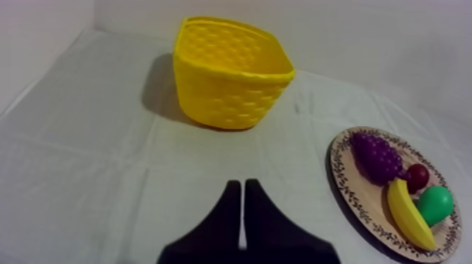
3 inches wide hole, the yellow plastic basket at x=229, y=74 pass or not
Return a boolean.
false
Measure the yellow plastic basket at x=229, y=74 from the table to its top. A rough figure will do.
4 inches
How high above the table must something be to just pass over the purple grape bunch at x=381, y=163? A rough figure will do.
2 inches
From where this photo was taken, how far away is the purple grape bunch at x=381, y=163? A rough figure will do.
16 inches
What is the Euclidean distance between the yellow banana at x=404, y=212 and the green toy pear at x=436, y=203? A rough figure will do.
3 inches
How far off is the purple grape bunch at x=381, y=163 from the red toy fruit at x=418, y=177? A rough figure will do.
4 inches
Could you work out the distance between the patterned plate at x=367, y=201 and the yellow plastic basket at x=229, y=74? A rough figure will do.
11 inches
